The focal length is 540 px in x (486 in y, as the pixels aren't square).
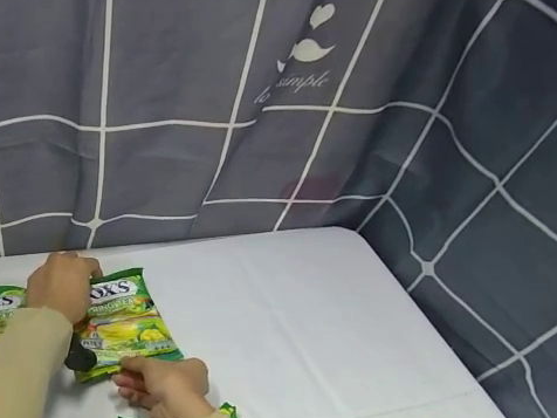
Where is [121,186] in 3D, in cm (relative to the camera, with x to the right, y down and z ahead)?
(-19.6, -3.7, 68.7)

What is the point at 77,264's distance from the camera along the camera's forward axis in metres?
0.601

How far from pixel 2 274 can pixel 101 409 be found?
28.1cm

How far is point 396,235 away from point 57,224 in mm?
507

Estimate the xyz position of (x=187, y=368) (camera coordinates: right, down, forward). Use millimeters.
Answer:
(-87, 179, 540)

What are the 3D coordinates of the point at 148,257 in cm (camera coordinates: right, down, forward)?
(-18.6, 7.7, 79.8)

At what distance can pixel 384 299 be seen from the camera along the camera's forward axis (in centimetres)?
84.2

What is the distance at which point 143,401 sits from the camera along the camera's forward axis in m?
0.584

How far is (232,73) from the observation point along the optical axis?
0.642m

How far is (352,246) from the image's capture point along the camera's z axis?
3.067 ft

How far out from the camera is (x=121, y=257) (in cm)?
78.5

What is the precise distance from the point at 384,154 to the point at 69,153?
1.488 ft

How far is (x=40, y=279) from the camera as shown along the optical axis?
0.577 m

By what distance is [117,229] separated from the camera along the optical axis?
0.754m

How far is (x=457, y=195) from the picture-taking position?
78.5cm
